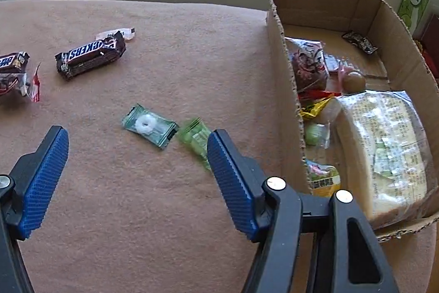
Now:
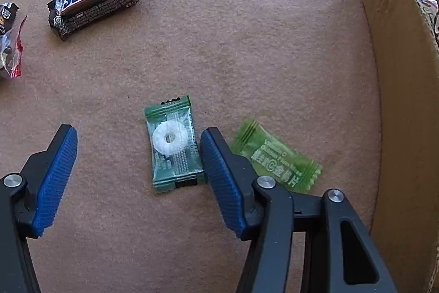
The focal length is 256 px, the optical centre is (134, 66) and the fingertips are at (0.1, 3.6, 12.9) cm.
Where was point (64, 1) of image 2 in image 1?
[69, 55]
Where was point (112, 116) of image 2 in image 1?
[103, 126]
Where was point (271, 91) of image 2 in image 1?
[201, 108]
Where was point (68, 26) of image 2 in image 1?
[72, 71]
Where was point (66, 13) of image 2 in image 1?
[71, 63]
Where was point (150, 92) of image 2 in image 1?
[127, 111]
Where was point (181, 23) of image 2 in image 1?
[146, 71]
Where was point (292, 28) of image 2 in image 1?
[216, 72]
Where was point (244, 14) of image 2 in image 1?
[186, 66]
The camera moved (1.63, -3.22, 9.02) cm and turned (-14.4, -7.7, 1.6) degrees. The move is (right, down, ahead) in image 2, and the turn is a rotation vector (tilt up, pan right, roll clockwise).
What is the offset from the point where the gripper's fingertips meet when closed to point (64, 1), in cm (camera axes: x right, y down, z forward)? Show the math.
Same point in image 1: (69, 55)
Lens distortion: small
Without the rotation = (69, 55) rotated by (14.4, 7.7, -1.6) degrees = (102, -9)
Parallax in x = 102 − 64 = 38 px
Pixels from centre = 102 − 134 = -32 px
Depth = (focal length × move right − pixels from centre × move ahead) / parallax = (256 × 1.63 − (-32) × 9.02) / 38 = (417.28 − (-288.64)) / 38 = 705.92 / 38 = 18.6 cm
Right of the camera ≈ -5.4 cm
Down from the camera ≈ -4.9 cm
Offset = (right, down, depth) − fingertips = (-5.4, -4.9, 18.6) − (0.1, 3.6, 12.9) = (-5.5, -8.5, 5.7) cm
Would the fingertips close on that exact spot? no
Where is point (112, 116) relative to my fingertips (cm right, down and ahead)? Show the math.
Same point in image 1: (103, 126)
Lens distortion: small
Without the rotation = (103, 126) rotated by (14.4, 7.7, -1.6) degrees = (139, 61)
Parallax in y = 61 − 116 = -55 px
Pixels from centre = 61 − 66 = -5 px
Depth = (focal length × move down − pixels from centre × move ahead) / parallax = (256 × (-3.22) − (-5) × 9.02) / (-55) = (-824.32 − (-45.1)) / (-55) = -779.22 / (-55) = 14.2 cm
Right of the camera = (x − centre x) × depth / focal length = (112 − 134) × 14.2 / 256 = -1.2 cm
Down from the camera = (y − centre y) × depth / focal length = (116 − 66) × 14.2 / 256 = 2.8 cm
Offset = (right, down, depth) − fingertips = (-1.2, 2.8, 14.2) − (0.1, 3.6, 12.9) = (-1.3, -0.8, 1.3) cm
Would the fingertips close on that exact spot? maybe
